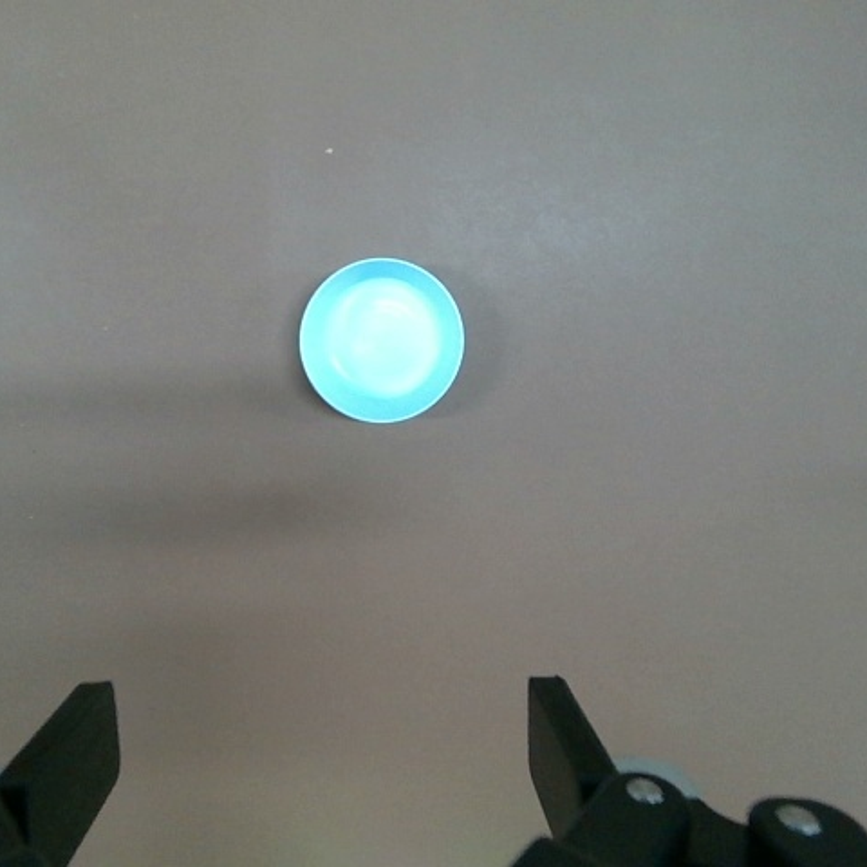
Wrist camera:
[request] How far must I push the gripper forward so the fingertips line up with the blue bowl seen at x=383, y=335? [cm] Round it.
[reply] 40
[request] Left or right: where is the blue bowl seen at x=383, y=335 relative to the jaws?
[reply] right
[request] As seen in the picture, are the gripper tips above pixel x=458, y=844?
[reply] yes
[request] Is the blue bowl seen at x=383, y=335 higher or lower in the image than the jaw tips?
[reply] higher
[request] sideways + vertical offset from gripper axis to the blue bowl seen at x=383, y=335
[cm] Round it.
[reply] right 3, up 9
